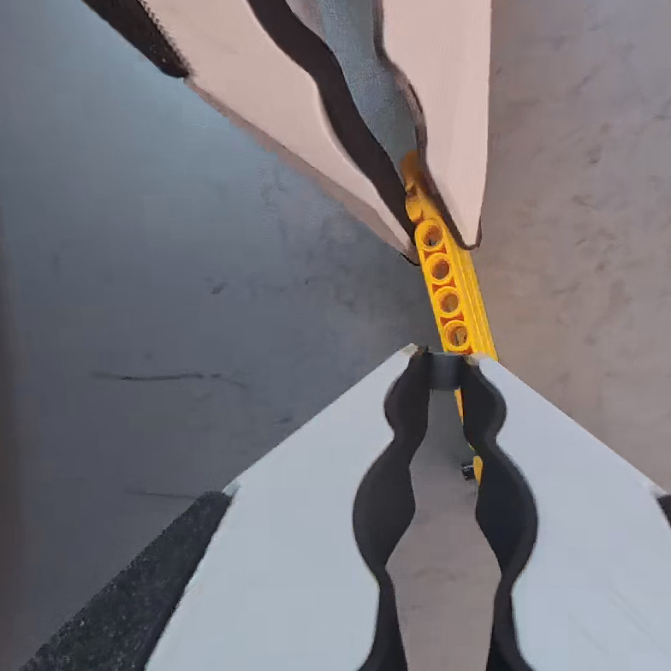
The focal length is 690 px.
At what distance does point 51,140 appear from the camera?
25.2cm

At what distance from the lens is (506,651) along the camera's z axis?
67 mm

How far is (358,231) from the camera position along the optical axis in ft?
0.652

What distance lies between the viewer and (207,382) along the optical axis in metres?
0.220

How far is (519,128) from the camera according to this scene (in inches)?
7.02

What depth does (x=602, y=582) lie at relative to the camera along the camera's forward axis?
0.074 m

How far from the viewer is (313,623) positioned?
7.4 centimetres

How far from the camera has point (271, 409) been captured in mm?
209
